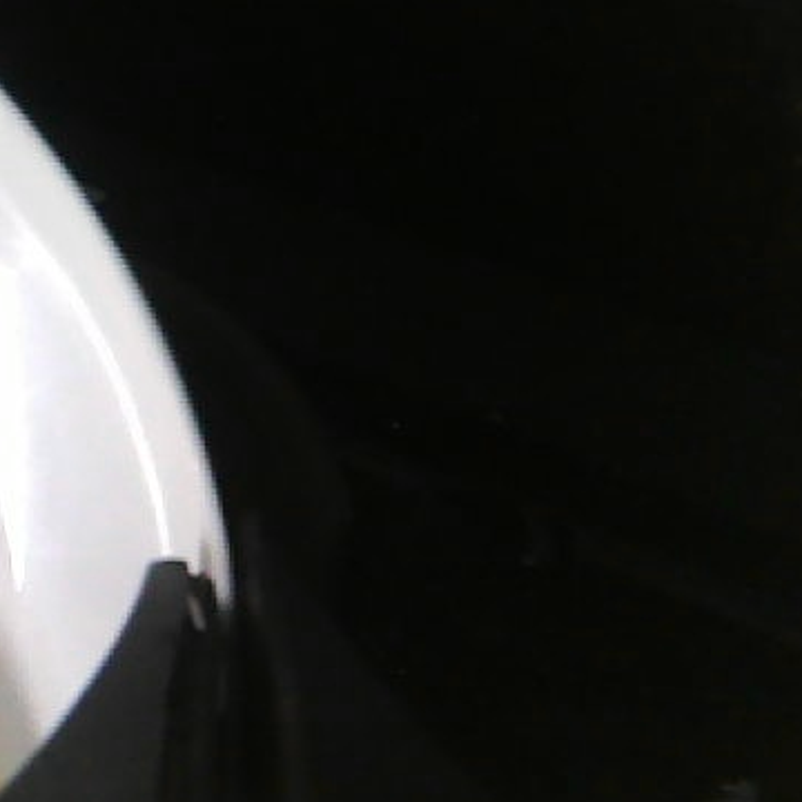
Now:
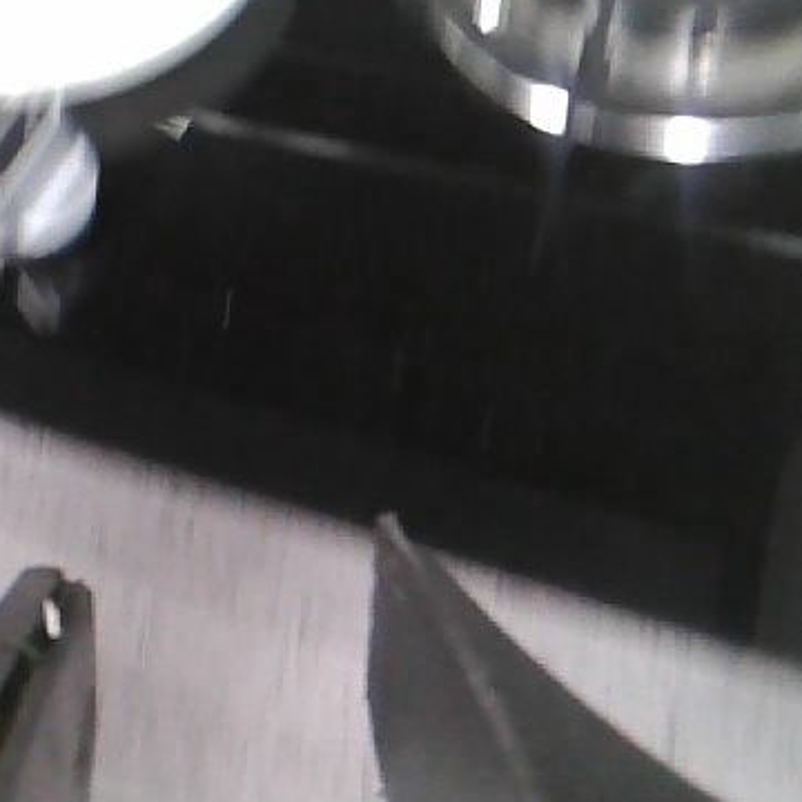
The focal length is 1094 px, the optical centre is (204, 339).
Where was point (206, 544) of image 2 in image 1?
out of view
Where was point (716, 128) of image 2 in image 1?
out of view
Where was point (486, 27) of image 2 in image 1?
out of view
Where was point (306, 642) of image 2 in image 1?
out of view
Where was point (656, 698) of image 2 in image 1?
out of view
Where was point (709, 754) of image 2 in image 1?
out of view
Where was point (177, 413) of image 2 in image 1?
out of view
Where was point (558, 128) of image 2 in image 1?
out of view
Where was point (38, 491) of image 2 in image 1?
out of view
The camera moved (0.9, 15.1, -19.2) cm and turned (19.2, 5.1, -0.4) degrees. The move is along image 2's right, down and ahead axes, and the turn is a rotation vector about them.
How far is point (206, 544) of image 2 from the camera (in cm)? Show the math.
In image 1: out of view, so can't triangulate
Depth ≈ 29.6 cm
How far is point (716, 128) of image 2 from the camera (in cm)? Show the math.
In image 1: out of view, so can't triangulate
Depth ≈ 32.8 cm
